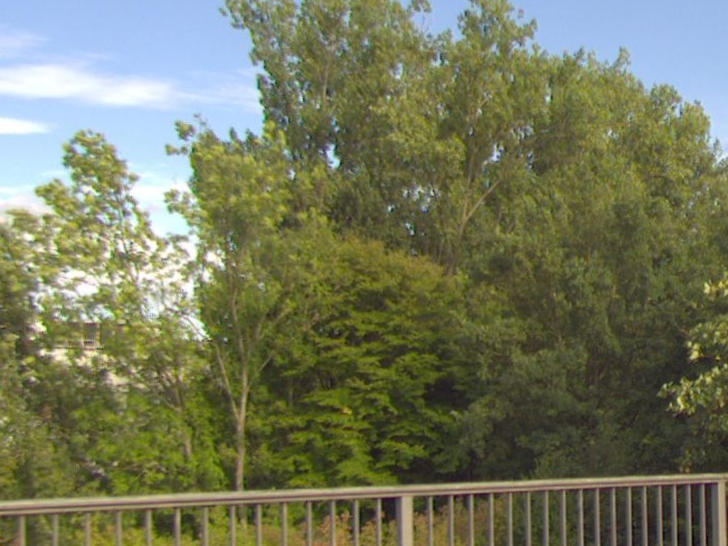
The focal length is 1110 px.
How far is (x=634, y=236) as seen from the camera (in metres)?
33.5

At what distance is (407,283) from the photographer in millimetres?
39412

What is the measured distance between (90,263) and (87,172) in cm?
364

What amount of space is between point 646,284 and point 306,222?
34.2ft

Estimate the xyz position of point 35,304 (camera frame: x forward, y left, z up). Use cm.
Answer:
(3552, 951, -103)

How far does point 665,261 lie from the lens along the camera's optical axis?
3458cm

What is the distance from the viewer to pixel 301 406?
3849cm

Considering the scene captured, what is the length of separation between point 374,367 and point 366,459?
2.92 metres

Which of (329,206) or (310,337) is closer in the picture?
(310,337)

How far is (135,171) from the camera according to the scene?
3485 cm

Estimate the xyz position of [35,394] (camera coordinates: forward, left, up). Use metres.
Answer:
(34.46, 9.31, -3.49)

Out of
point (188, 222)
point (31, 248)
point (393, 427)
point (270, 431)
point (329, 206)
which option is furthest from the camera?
point (329, 206)

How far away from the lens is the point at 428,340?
37.4 meters

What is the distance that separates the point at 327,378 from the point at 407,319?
698 centimetres

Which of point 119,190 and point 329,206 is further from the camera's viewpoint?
point 329,206

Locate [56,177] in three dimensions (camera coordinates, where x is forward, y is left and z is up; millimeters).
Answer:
(33735, 8323, 2443)

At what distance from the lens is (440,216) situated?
2252 inches

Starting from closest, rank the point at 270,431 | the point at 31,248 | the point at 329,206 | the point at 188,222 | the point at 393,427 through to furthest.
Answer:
the point at 31,248, the point at 188,222, the point at 393,427, the point at 270,431, the point at 329,206

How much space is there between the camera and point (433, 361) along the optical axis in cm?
3839

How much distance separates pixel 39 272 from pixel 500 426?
15600mm

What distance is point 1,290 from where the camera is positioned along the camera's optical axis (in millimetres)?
34731

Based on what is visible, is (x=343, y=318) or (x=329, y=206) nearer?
(x=343, y=318)

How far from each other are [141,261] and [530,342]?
40.1ft
